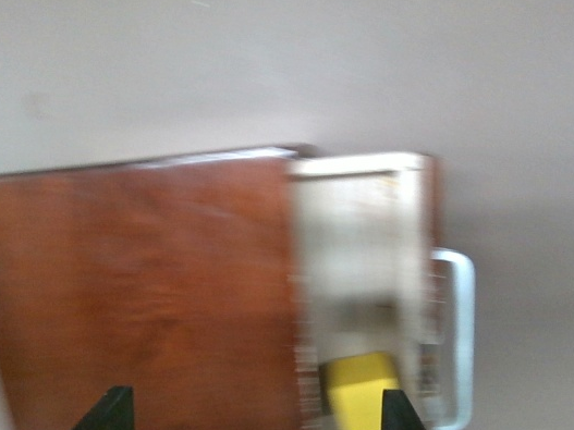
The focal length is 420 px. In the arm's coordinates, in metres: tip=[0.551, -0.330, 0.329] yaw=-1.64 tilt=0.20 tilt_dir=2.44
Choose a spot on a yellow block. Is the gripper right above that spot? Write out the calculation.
Yellow block: pixel (358, 380)
Where the gripper would land: (293, 280)
Offset right in the image ≈ 0.048 m
Offset up in the image ≈ -0.102 m
Image right, in the arm's axes = (cos(yaw), sin(yaw)) = (cos(-1.64), sin(-1.64)) = (-0.069, -0.998)
Image up, in the arm's axes = (-sin(yaw), cos(yaw)) = (0.998, -0.069)
Move = offset right × image right + offset up × image up = 0.048 × (-0.069, -0.998) + (-0.102) × (0.998, -0.069) = (-0.105, -0.041) m
New position = tip + move = (0.551, -0.330) + (-0.105, -0.041) = (0.446, -0.371) m
Distance to move = √((-0.105)² + (-0.041)²) = 0.113 m
Lined up (within 0.02 m)? 0.113 ≥ 0.02, so no
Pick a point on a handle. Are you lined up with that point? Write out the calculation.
Handle: pixel (462, 266)
Where the gripper would land: (293, 280)
Offset right in the image ≈ 0.130 m
Offset up in the image ≈ -0.008 m (measured parallel to the ground, though from here the point appears above the landing spot)
Image right, in the arm's axes = (cos(yaw), sin(yaw)) = (cos(-1.64), sin(-1.64)) = (-0.069, -0.998)
Image up, in the arm's axes = (-sin(yaw), cos(yaw)) = (0.998, -0.069)
Move = offset right × image right + offset up × image up = 0.130 × (-0.069, -0.998) + (-0.008) × (0.998, -0.069) = (-0.017, -0.129) m
New position = tip + move = (0.551, -0.330) + (-0.017, -0.129) = (0.534, -0.459) m
Distance to move = √((-0.017)² + (-0.129)²) = 0.130 m
Lined up (within 0.02 m)? 0.130 ≥ 0.02, so no
